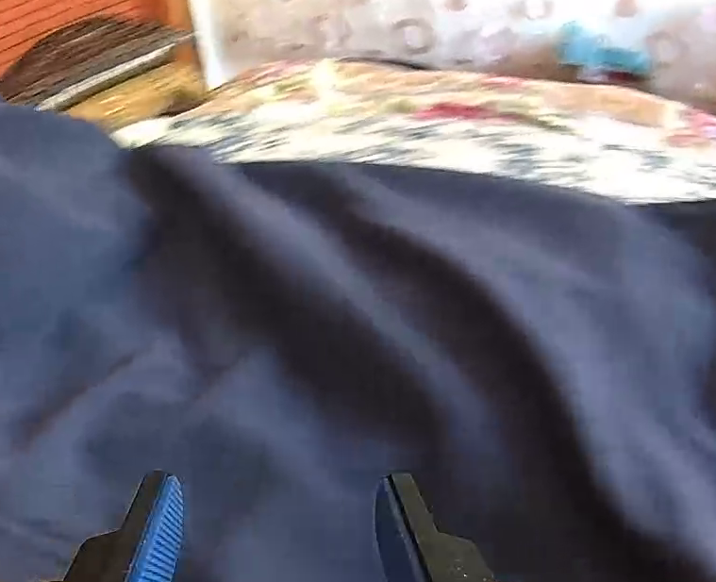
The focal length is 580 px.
Who is nearer to the camera, the surface at (392,133) or the surface at (220,33)? For the surface at (392,133) versus the surface at (220,33), closer to the camera is the surface at (392,133).
In this image, which is closer: the surface at (429,17) or the surface at (476,77)? Of the surface at (476,77) and the surface at (429,17), the one nearer the lens is the surface at (476,77).
Say the depth of the surface at (268,20). A rough figure will do. Along the camera's viewing axis, the surface at (268,20) is 2.0 m out.
Distance of the surface at (397,17) from the lens? A rough figure will do. From the viewpoint of this photo, the surface at (397,17) is 1.9 m away.
